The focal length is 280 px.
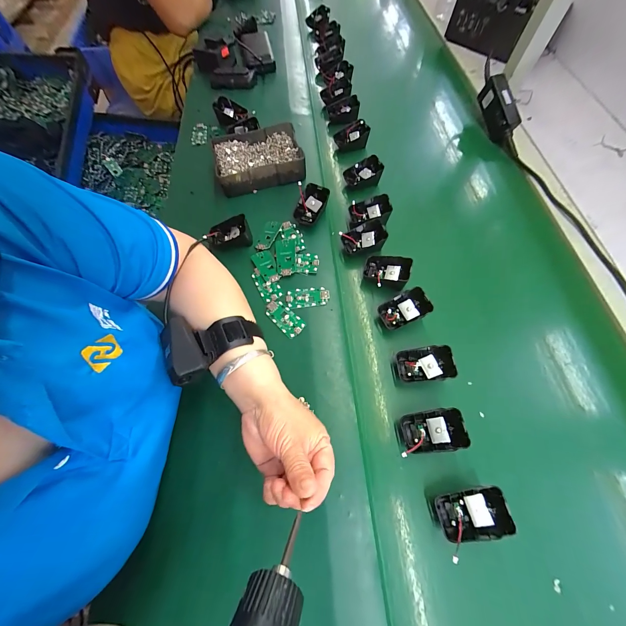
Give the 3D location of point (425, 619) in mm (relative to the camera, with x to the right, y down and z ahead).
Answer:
(111, 304, 276)

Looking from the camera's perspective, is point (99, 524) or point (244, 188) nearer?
point (99, 524)

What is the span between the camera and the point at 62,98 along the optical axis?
0.723 metres

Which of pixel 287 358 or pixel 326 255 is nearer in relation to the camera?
pixel 287 358

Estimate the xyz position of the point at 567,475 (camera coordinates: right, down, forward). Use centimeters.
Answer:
(29.4, 18.8, 32.2)

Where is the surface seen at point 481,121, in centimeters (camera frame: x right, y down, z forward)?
(38.0, -43.2, 62.7)

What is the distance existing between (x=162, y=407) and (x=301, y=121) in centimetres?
63.3

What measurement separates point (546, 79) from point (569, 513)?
0.859m

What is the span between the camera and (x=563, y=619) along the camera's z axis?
0.275 metres

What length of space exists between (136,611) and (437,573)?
0.298 m

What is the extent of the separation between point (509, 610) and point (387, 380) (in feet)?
0.835

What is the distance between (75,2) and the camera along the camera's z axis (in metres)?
0.807

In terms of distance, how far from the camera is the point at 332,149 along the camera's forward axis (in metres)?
0.577

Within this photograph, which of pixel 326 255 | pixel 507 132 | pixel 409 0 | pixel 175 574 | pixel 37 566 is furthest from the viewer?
pixel 409 0

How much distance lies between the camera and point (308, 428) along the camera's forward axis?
0.255m

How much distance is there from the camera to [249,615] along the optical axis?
0.139 metres

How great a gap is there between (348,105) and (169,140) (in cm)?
52.3

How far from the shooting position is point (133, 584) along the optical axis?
0.265m

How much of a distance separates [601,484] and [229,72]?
0.993m

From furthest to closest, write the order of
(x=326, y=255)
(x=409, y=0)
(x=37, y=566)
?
(x=409, y=0) → (x=326, y=255) → (x=37, y=566)

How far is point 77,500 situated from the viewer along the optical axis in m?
0.203

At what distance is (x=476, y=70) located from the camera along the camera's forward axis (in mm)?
699

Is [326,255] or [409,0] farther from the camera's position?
[409,0]
